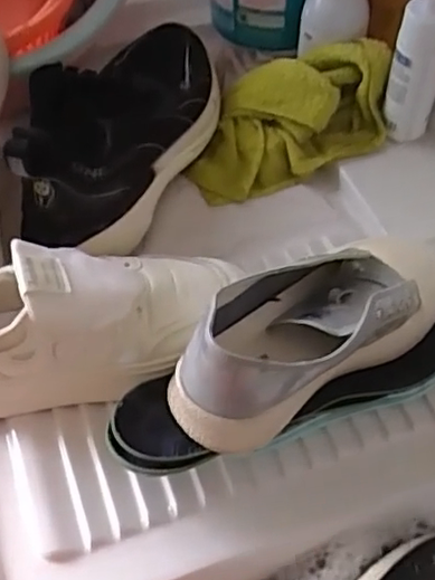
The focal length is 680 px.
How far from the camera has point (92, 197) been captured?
57.7 centimetres

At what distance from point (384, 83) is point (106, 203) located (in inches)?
12.25

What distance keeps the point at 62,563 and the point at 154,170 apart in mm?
359

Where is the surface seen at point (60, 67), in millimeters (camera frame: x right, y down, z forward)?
(-143, -203, 636)

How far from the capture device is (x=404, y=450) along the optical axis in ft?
1.717

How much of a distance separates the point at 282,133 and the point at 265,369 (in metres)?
0.364

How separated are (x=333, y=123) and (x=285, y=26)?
0.429ft

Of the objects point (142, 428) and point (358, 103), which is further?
point (358, 103)

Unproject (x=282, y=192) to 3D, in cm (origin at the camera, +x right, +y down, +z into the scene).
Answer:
(6.6, -9.9, 70.0)

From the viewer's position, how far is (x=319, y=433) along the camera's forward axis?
1.704 ft

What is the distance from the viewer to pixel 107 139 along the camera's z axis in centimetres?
60.0

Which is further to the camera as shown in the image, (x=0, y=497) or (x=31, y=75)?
(x=31, y=75)

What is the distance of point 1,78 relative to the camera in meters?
0.645

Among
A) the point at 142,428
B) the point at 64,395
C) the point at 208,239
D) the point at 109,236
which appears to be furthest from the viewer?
the point at 208,239

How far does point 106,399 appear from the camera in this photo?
1.735ft

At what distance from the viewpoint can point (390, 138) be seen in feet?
2.343

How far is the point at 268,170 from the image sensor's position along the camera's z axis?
715mm

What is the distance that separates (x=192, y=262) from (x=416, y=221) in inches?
9.40

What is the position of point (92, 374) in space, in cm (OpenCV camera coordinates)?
(-9.4, 6.4, 50.6)

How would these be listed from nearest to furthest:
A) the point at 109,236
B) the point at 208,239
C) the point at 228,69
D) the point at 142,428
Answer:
the point at 142,428 < the point at 109,236 < the point at 208,239 < the point at 228,69

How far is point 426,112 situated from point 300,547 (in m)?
0.443

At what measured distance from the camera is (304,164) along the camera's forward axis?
0.700m

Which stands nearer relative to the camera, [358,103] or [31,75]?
[31,75]
